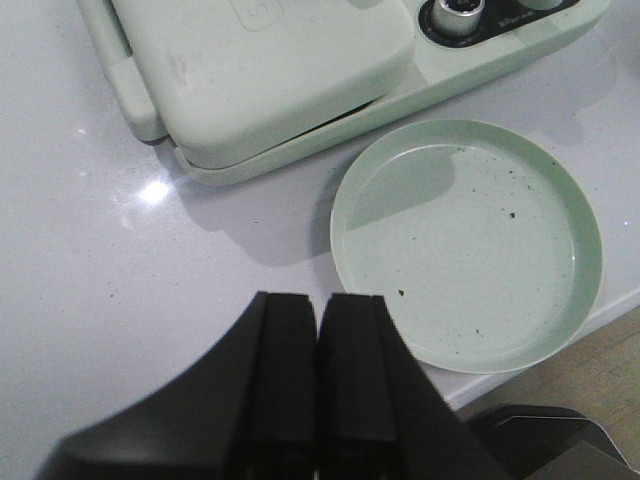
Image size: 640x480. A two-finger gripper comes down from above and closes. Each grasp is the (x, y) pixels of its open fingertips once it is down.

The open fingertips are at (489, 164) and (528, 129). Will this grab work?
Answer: Yes

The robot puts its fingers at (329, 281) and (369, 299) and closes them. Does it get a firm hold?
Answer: No

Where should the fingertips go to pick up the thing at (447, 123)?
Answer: [[463, 168], [501, 112]]

